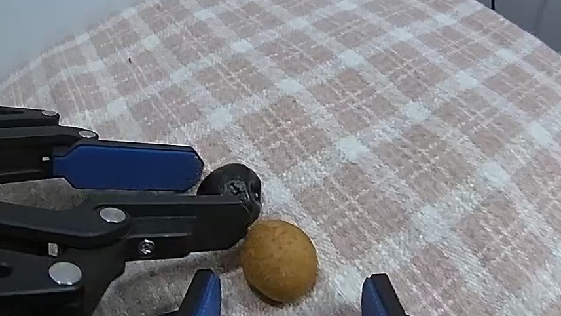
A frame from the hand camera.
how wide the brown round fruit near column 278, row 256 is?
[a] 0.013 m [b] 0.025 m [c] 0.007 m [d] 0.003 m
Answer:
b
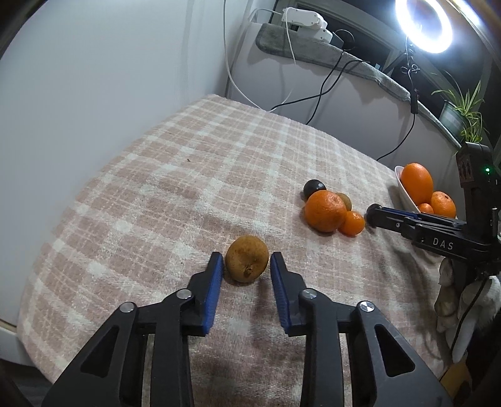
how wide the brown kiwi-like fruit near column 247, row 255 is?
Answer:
0.029 m
